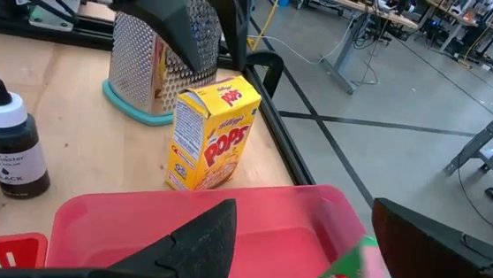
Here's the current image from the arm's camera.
left or right to line up w/ the metal grater? Answer in JSON. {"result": "left"}
what depth is the metal grater at
In cm, please. Answer in JSON. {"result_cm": 34.6}
find the forward offset of the red tray @ (299, 225) from the fingertips along the approach axis
In cm, please. Answer in JSON. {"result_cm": 19.4}
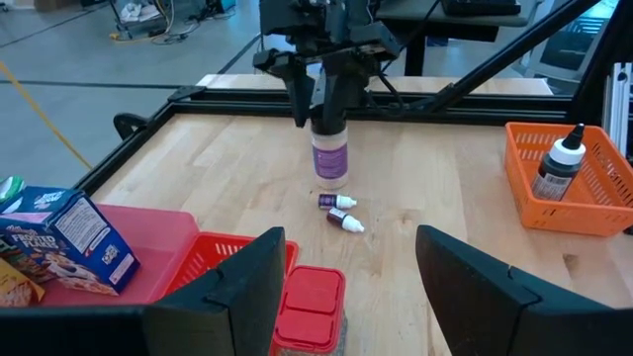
left or right to line up w/ the red-lidded box @ (311, 326)? Answer in JSON. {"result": "left"}
what depth is the basket @ (591, 212) at
In cm, please. Answer in JSON. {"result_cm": 32.5}
find the forward offset of the red-lidded box @ (311, 326) from the fingertips along the approach axis
In cm, please. Answer in JSON. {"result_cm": 8.3}
